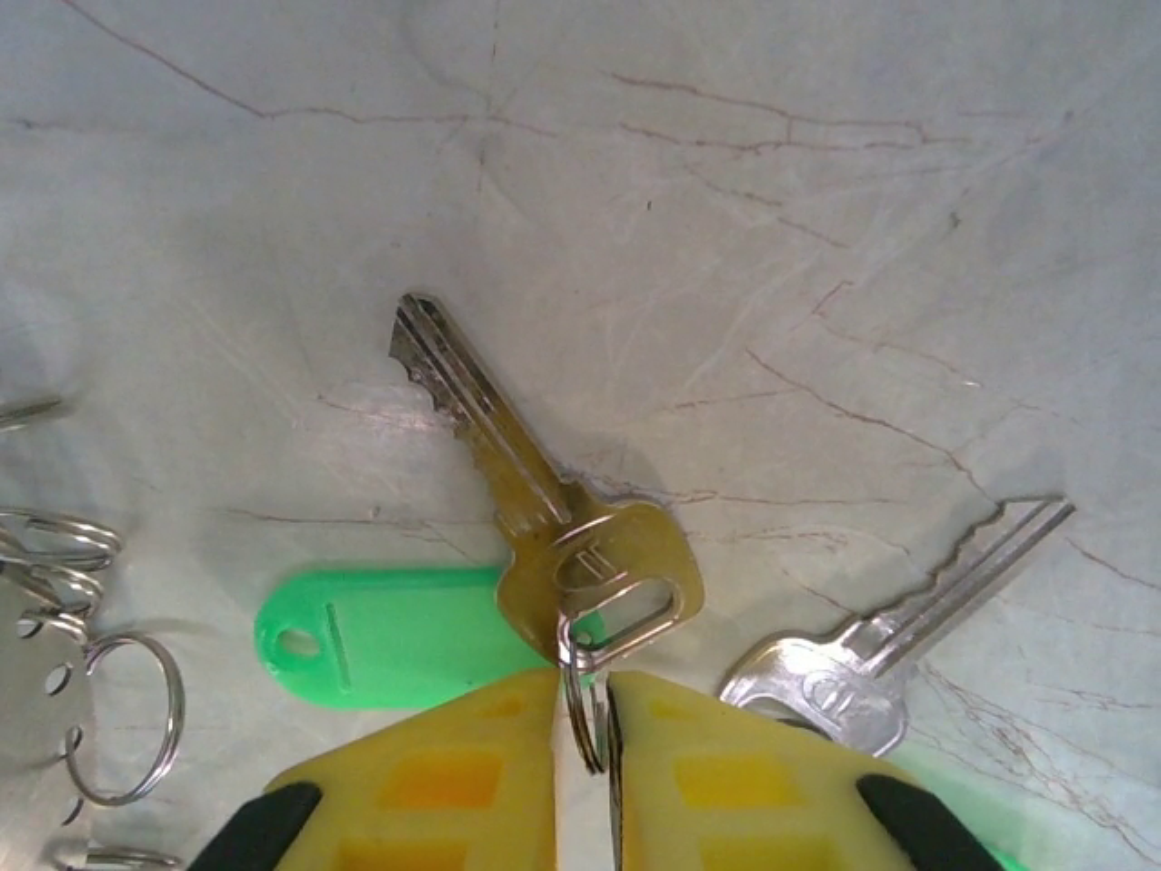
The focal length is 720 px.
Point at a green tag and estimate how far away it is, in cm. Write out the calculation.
Location: (349, 636)
Edge pixels: (256, 638), (521, 638)
Apparent size = 521 - 256 = 265 px
Actual size: about 3.9 cm
Distance from the camera = focal length * actual size / apparent size = 720 * 3.9 / 265 = 10.6 cm
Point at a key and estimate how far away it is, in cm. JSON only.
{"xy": [840, 681], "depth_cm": 9.9}
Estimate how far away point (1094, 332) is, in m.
0.076
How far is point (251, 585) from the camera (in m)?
0.099
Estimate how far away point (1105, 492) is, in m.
0.084
